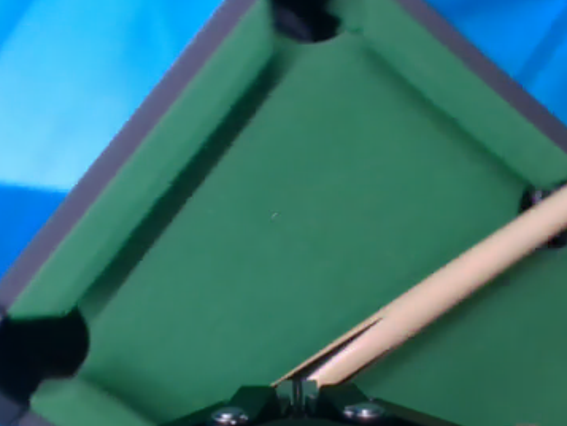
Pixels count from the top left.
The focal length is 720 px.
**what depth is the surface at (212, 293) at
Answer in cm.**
30.8 cm

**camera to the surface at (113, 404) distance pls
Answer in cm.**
29.6 cm

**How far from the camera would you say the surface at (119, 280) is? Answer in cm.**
30.1 cm

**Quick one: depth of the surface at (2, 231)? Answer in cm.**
34.4 cm

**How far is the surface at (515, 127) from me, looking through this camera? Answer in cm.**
29.5 cm

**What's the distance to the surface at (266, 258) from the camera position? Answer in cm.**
30.8 cm

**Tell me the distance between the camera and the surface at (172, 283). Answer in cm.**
30.5 cm

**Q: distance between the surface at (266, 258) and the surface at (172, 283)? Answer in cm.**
4.1 cm

